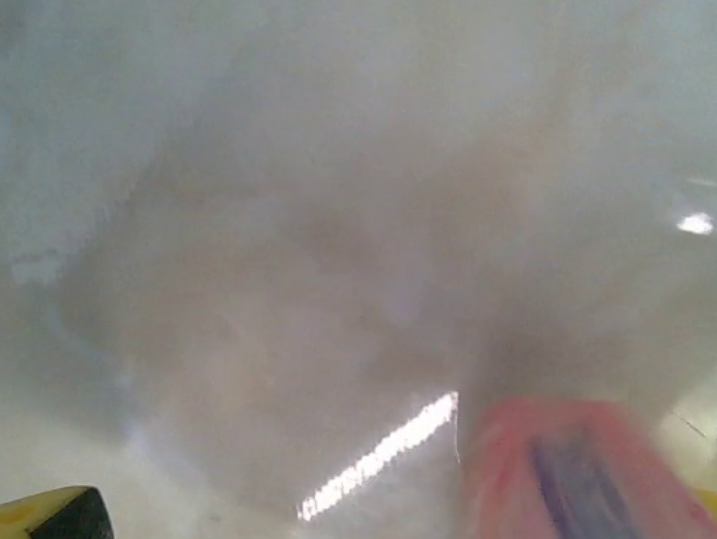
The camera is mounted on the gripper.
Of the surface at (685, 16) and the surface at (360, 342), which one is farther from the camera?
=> The surface at (360, 342).
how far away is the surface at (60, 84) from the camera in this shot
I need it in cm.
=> 8.3 cm.
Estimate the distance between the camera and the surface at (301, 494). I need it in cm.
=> 10.4 cm.
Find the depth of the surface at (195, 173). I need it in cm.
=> 8.5 cm.
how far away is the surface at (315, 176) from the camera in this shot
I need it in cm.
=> 8.3 cm.
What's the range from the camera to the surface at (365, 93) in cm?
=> 7.8 cm.
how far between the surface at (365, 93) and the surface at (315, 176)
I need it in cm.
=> 1.3 cm.
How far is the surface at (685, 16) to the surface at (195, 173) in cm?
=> 6.8 cm.
